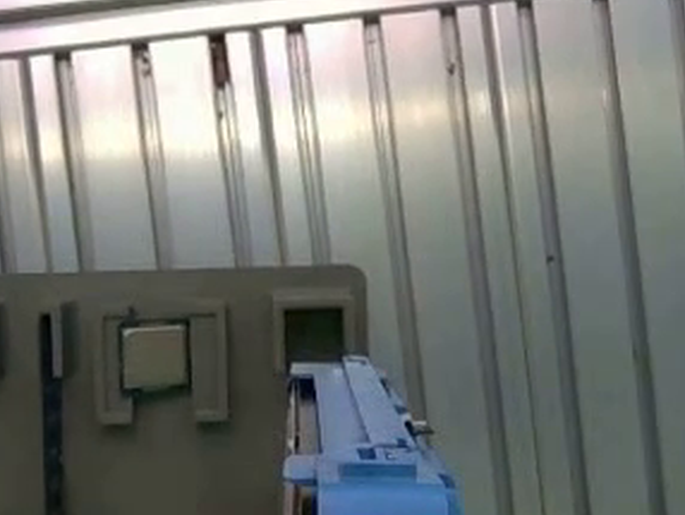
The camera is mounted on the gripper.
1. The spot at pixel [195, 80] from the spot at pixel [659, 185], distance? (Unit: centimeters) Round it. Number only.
25
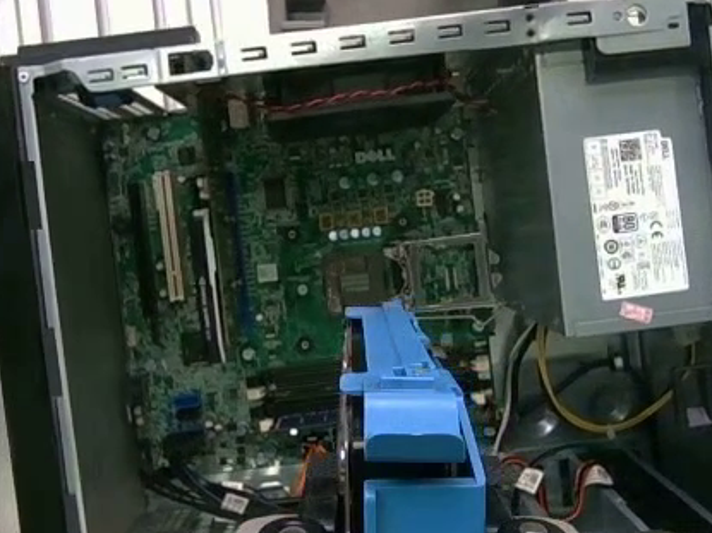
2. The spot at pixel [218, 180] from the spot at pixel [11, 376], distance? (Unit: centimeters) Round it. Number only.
16
